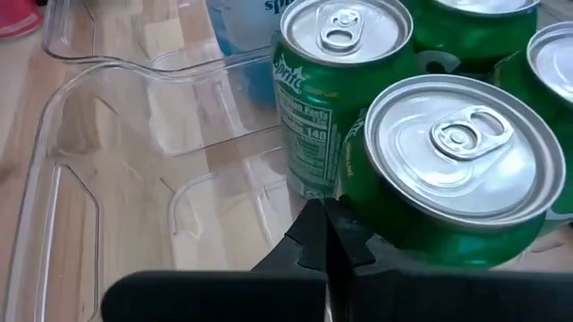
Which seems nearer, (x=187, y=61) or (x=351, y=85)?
(x=351, y=85)

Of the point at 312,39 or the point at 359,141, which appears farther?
the point at 312,39

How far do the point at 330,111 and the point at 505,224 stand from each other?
0.238 feet

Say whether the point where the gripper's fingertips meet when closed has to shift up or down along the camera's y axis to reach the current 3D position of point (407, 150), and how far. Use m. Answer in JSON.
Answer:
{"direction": "up", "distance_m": 0.022}

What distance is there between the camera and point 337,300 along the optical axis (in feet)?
0.255

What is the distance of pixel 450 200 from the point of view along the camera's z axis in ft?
0.256

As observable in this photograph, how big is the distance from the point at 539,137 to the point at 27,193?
325 mm

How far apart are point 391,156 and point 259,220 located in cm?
14.2

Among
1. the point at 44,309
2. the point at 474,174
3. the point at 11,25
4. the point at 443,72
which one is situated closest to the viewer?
the point at 474,174

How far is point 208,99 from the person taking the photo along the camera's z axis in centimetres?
28.0

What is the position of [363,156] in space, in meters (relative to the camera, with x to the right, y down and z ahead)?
(0.023, -0.002, 0.092)

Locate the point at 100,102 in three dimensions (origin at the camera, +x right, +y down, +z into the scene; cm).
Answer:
(-19.1, -6.1, 28.7)

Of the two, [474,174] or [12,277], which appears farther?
[12,277]

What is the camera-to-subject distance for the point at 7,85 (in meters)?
0.310

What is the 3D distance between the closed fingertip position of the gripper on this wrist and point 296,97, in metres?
0.050

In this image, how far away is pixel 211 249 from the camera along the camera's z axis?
199 mm

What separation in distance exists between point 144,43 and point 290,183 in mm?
268

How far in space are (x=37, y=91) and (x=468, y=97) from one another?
0.390m

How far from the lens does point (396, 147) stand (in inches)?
3.41

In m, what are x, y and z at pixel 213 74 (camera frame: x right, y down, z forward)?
(-0.081, -0.092, 0.300)

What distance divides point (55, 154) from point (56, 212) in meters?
0.062

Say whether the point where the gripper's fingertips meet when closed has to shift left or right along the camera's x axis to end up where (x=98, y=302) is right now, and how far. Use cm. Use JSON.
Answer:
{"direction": "left", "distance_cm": 3.4}

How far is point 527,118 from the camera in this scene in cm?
9.0

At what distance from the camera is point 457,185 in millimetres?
80

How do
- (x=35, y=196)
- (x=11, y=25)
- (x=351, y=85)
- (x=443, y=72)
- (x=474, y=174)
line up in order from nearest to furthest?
(x=474, y=174)
(x=351, y=85)
(x=443, y=72)
(x=35, y=196)
(x=11, y=25)

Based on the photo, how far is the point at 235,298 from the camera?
3.5 cm

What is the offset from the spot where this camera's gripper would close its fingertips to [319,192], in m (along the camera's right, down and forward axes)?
(0.007, 0.000, 0.072)
